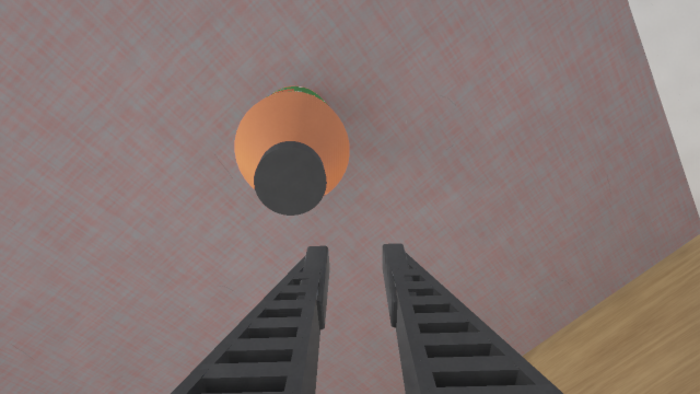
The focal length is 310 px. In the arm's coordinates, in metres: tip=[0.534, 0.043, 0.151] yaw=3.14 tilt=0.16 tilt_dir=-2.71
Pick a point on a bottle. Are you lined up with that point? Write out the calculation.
Bottle: at (292, 163)
Where the gripper would land: (333, 184)
Error right in the picture ≈ -0.020 m
Error up in the picture ≈ 0.028 m
Picture right, in the arm's axes = (cos(yaw), sin(yaw)) = (cos(3.14), sin(3.14)) = (-1.000, 0.002)
Picture up, in the arm's axes = (-sin(yaw), cos(yaw)) = (-0.002, -1.000)
Move = error right × picture right + error up × picture up = -0.020 × (-1.000, 0.002) + 0.028 × (-0.002, -1.000) = (0.020, -0.028) m
New position = tip + move = (0.534, 0.043) + (0.020, -0.028) = (0.554, 0.015) m
Distance to move = √(0.020² + (-0.028)²) = 0.034 m
Lined up (within 0.02 m)? 0.034 ≥ 0.02, so no
